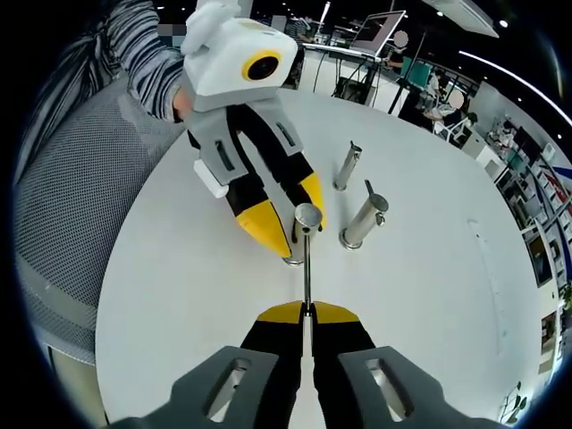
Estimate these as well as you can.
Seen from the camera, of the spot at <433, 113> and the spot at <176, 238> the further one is the spot at <433, 113>.
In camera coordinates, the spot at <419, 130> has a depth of 51.2 centimeters.
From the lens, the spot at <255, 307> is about 14.3 centimeters away.
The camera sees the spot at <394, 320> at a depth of 15.1 centimeters.
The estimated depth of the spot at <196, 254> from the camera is 15.9 centimeters.
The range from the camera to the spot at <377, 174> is 28.0 centimeters.
